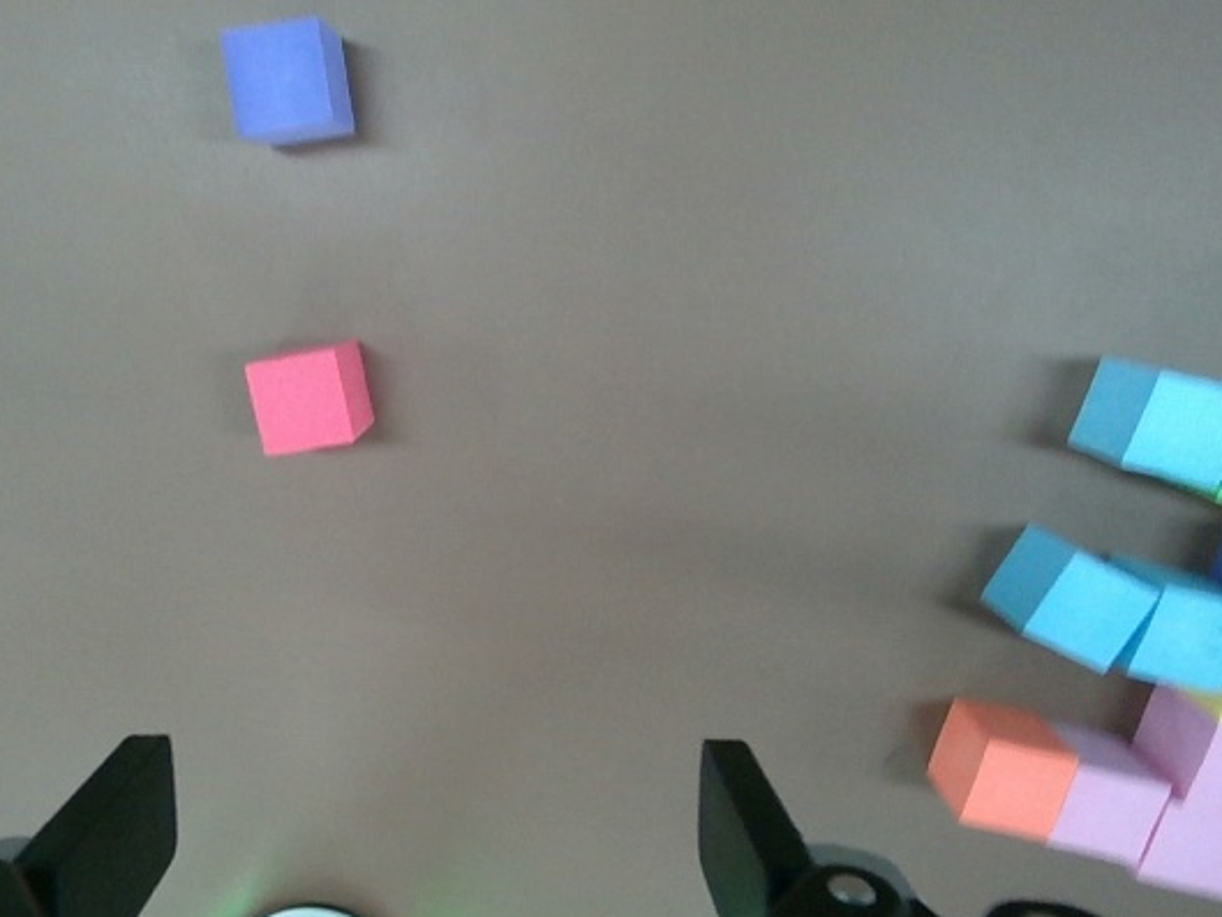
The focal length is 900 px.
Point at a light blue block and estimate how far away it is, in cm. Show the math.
Pixel: (287, 63)
Endpoints: (232, 91), (346, 73)
Apparent size = sqrt((346 - 232)**2 + (91 - 73)**2) = 115 px
Actual size ~ 6.9 cm
Depth = focal length * actual size / apparent size = 900 * 6.9 / 115 = 54.0 cm
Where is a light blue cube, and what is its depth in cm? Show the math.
Pixel: (1156, 421)
Endpoints: (1143, 472), (1168, 371)
Apparent size = sqrt((1168 - 1143)**2 + (472 - 371)**2) = 104 px
Actual size ~ 6.2 cm
Depth = focal length * actual size / apparent size = 900 * 6.2 / 104 = 53.7 cm
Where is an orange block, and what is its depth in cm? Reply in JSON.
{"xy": [1001, 765], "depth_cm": 59.0}
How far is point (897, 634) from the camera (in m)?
0.637
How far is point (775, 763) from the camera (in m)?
0.668
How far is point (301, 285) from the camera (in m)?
0.613
